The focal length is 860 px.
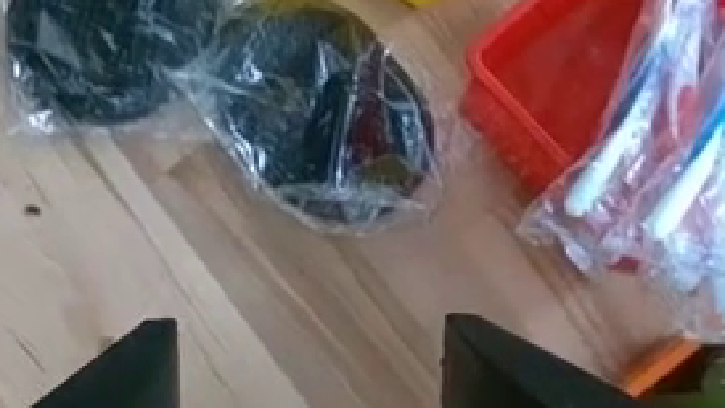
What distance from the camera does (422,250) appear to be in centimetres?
34.3

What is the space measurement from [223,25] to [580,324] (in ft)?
0.60

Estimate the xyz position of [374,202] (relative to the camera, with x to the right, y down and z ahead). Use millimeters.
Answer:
(3, -1, 325)

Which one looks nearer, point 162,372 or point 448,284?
point 162,372

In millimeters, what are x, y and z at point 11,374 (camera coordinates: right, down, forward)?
(-127, 62, 296)

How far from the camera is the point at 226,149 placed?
0.33 m

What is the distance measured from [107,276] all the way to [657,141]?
0.20 m

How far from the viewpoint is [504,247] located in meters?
0.35

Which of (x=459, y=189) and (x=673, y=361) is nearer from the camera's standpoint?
(x=673, y=361)

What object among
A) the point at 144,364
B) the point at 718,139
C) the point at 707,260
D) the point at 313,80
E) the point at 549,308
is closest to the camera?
the point at 144,364

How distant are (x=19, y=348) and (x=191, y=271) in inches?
2.71

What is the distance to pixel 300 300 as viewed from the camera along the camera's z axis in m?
0.33

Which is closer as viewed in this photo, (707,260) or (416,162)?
(707,260)

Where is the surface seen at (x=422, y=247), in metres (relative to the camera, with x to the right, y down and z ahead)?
(0.022, 0.017, 0.343)

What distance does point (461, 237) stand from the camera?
348mm

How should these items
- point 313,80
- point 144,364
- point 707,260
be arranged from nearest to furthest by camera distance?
point 144,364, point 707,260, point 313,80

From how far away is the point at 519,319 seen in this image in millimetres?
346

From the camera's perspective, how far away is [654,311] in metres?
0.36

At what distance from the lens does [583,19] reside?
1.236 feet

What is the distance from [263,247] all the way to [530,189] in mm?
109

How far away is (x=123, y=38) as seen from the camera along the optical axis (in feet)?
1.05

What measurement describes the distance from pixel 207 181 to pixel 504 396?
0.830 ft

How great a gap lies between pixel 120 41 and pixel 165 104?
0.100 ft
